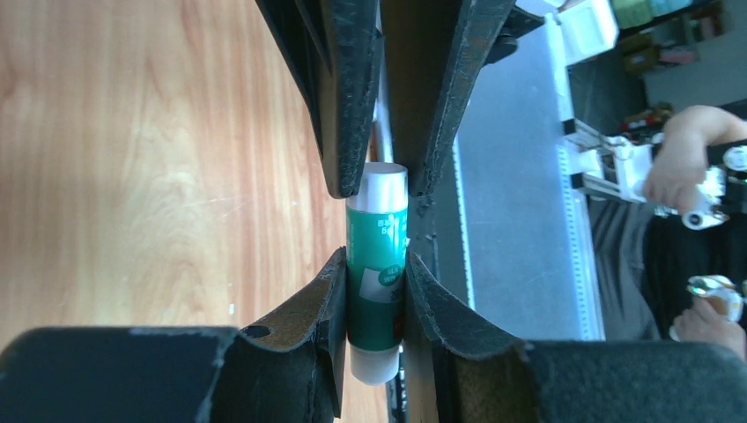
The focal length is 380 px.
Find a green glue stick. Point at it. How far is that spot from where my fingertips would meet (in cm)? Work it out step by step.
Where the fingertips would meet: pixel (376, 259), depth ≈ 14.9 cm
Green glue stick: pixel (377, 207), depth ≈ 11.0 cm
Forward = object depth - fingertip depth = 11.0 - 14.9 = -3.9 cm
Right of the fingertips ≈ 0.1 cm
Down from the fingertips ≈ -2.0 cm
Distance = sqrt(forward^2 + right^2 + down^2) = sqrt((-3.9)^2 + 0.1^2 + (-2.0)^2) = 4.4 cm
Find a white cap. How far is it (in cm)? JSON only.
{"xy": [374, 365], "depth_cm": 12.6}
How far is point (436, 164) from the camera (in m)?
0.108
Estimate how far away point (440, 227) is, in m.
0.422
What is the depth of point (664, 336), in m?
0.983
